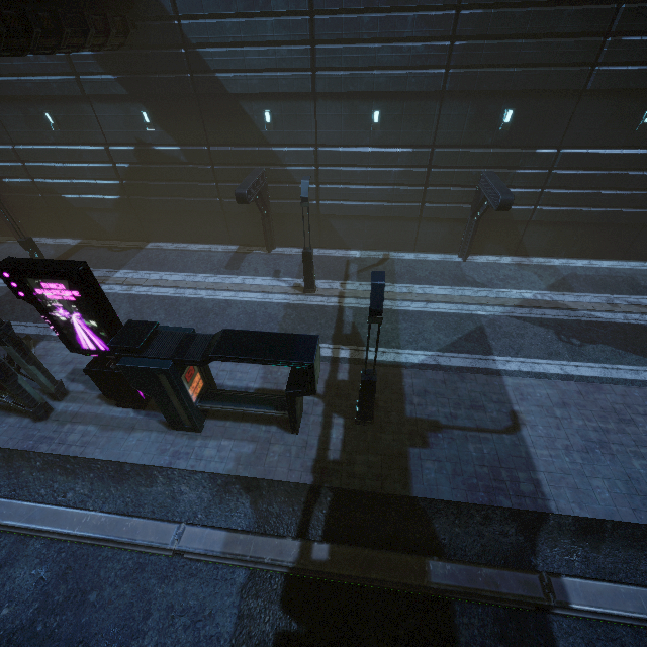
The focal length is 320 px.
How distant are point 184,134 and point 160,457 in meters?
16.3

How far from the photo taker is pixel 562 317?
1547 cm

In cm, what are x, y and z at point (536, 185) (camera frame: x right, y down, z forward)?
(1112, -721, 1691)

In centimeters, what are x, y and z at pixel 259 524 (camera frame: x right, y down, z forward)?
(-199, 623, 1005)

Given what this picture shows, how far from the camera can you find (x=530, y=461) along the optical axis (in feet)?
34.0

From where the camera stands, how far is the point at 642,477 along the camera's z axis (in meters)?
9.91

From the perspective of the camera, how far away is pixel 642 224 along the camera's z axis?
17.8 metres

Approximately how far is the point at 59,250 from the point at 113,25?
14.4 m

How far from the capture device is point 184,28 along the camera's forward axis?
14.5m

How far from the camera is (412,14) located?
13.3 m

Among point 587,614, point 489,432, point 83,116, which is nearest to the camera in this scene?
point 587,614

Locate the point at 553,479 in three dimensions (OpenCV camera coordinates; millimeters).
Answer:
(7054, 4790, 9922)

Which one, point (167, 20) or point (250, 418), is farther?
point (167, 20)

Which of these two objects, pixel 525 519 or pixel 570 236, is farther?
pixel 570 236

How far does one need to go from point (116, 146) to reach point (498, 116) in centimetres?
2026

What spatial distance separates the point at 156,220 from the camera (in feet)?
69.8

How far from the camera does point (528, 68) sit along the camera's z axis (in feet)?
45.9

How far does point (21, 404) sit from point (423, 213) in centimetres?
2021

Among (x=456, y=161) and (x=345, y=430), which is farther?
(x=456, y=161)

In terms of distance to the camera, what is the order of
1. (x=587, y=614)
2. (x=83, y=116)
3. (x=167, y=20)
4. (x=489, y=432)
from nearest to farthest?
1. (x=587, y=614)
2. (x=489, y=432)
3. (x=167, y=20)
4. (x=83, y=116)

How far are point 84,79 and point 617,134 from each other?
85.6ft

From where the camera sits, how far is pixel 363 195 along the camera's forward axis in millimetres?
18344

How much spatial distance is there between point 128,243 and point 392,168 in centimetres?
1798
